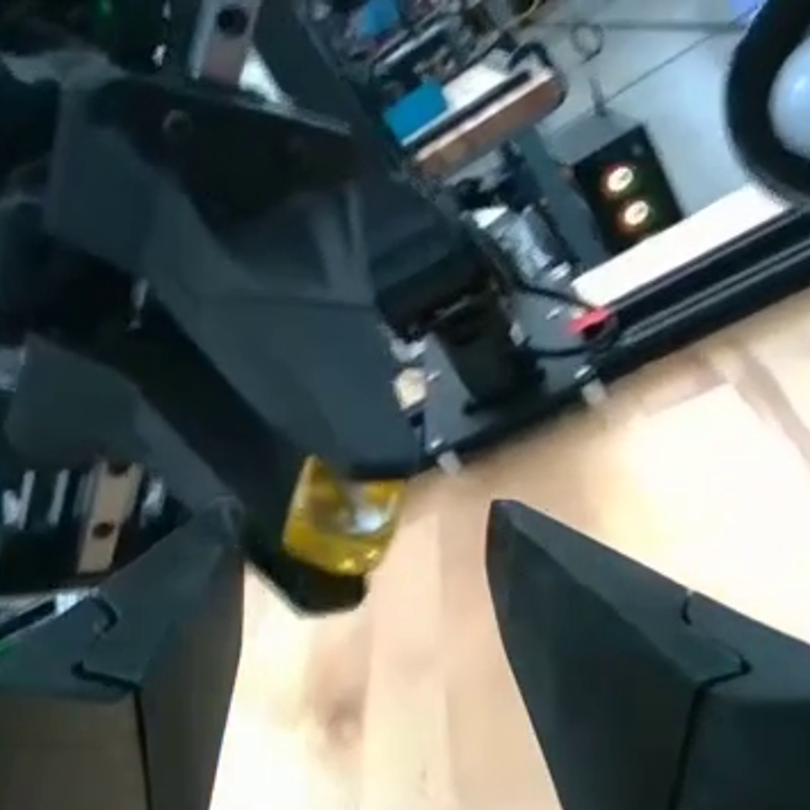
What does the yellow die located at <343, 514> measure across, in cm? 1.5
